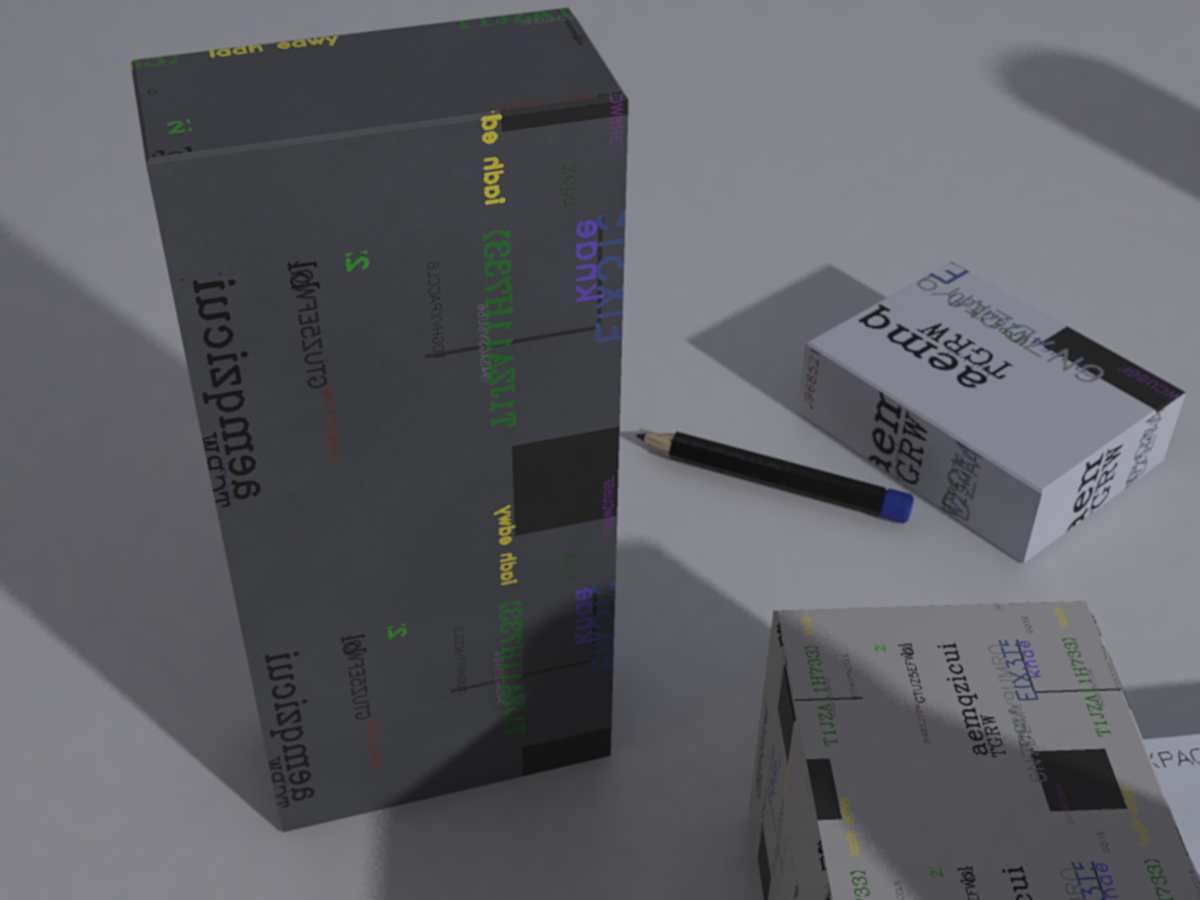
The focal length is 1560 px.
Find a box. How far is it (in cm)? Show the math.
Position in the image: (988, 407)
Opposite edges: (860, 313), (1122, 490)
Size in the image = sqrt((1122 - 860)**2 + (490 - 313)**2) = 316 px
True size ~ 9.5 cm
Distance = focal length * true size / size in the image = 1560 * 9.5 / 316 = 46.9 cm
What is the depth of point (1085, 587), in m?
0.440
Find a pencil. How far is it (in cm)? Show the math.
Position in the image: (783, 475)
Opposite edges: (636, 436), (911, 510)
Size in the image = sqrt((911 - 636)**2 + (510 - 436)**2) = 285 px
True size ~ 8.6 cm
Distance = focal length * true size / size in the image = 1560 * 8.6 / 285 = 47.1 cm
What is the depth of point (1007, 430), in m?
0.447
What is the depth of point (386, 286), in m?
0.282
